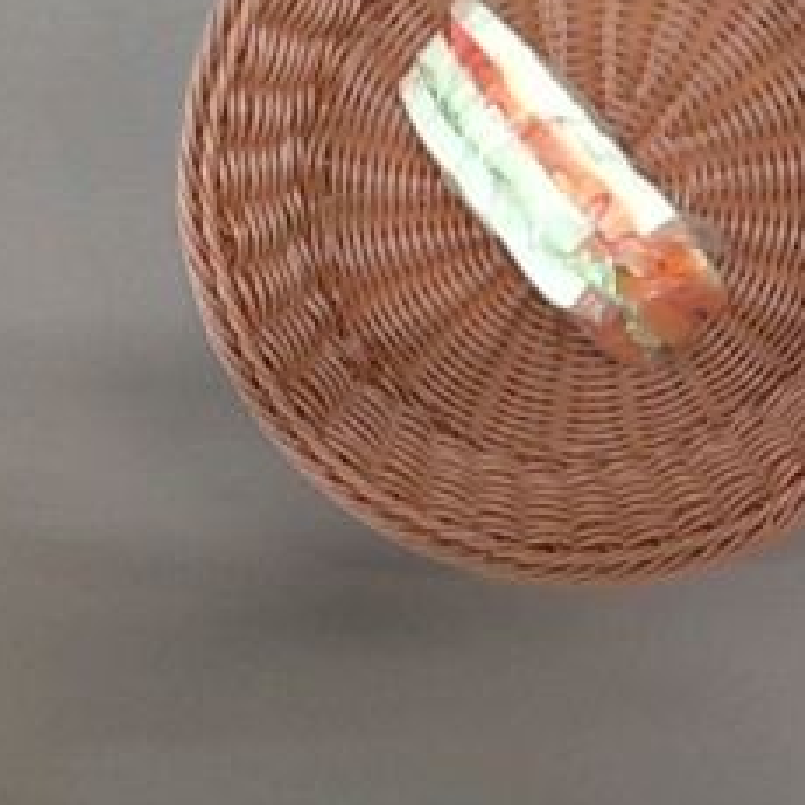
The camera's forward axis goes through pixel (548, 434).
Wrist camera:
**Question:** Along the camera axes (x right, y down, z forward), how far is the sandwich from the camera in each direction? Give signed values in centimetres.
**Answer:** (0.4, -6.6, 42.9)

